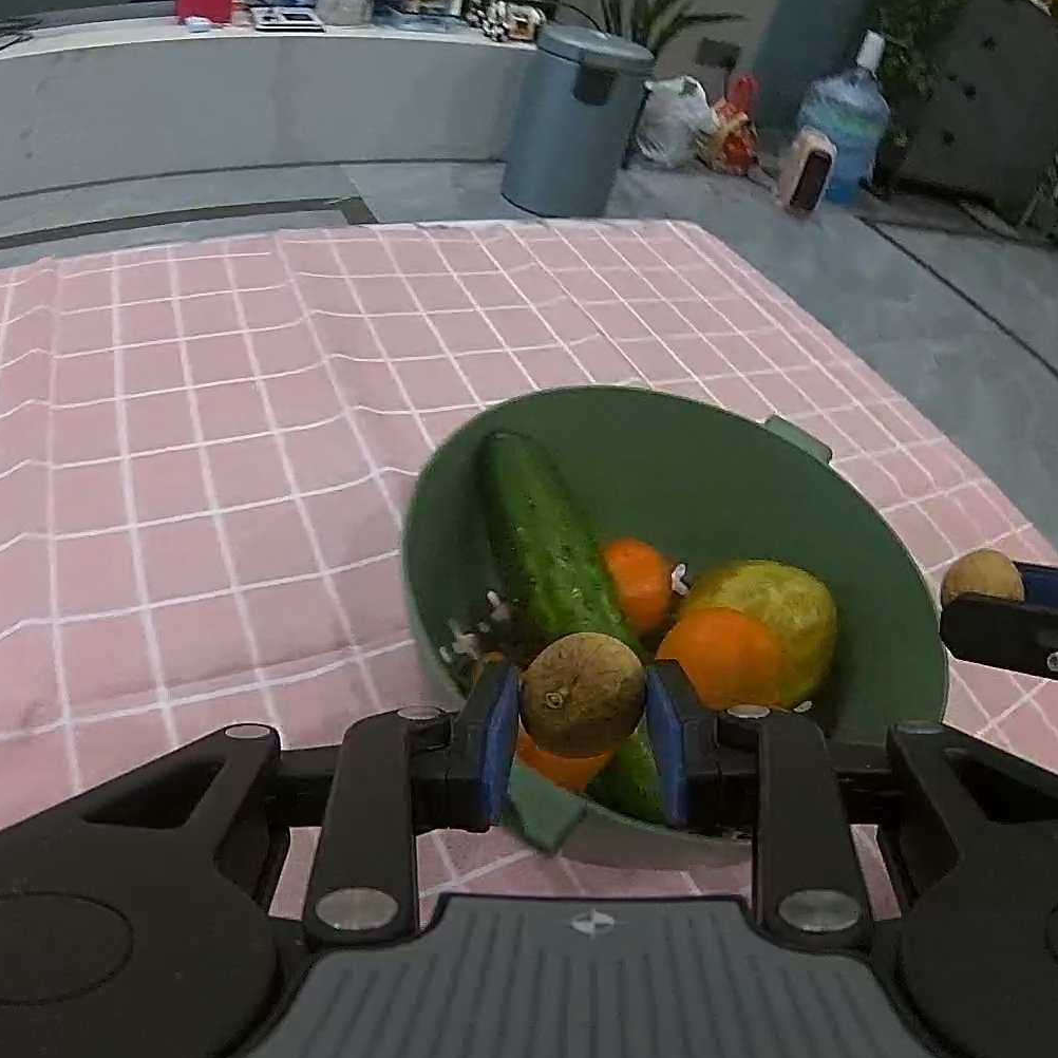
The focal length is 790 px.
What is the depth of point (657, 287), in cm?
58.7
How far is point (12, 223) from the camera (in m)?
1.152
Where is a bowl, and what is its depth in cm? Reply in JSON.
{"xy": [683, 476], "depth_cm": 34.2}
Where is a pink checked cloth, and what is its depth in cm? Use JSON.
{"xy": [68, 518], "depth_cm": 29.5}
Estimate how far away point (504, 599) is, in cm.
30.6
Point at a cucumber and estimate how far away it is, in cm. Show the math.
Position in the image: (554, 577)
Opposite edges: (500, 575), (594, 534)
Size in the image = sqrt((594 - 500)**2 + (575 - 534)**2) = 103 px
Physical size ~ 3.6 cm
Depth = focal length * physical size / size in the image = 790 * 3.6 / 103 = 27.6 cm
